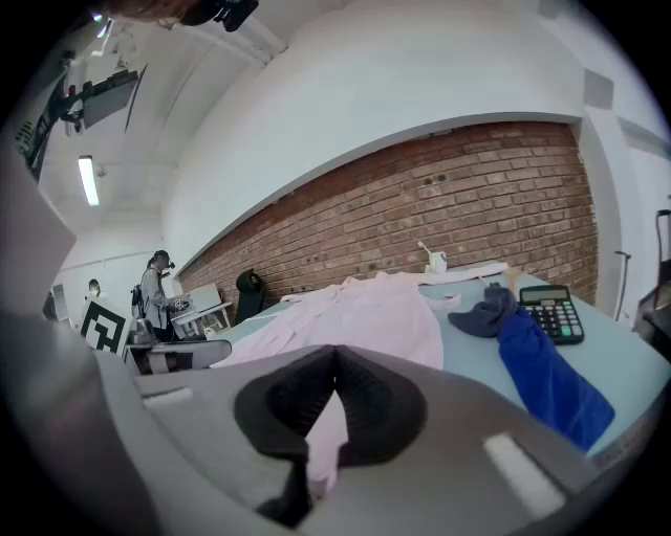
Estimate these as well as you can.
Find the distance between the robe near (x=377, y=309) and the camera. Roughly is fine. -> 0.46 meters
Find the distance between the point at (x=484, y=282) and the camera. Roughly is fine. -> 0.41 meters
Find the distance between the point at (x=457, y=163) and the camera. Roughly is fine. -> 0.58 meters
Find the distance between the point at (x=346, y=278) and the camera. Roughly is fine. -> 0.93 meters
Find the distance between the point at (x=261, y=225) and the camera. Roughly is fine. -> 1.16 meters
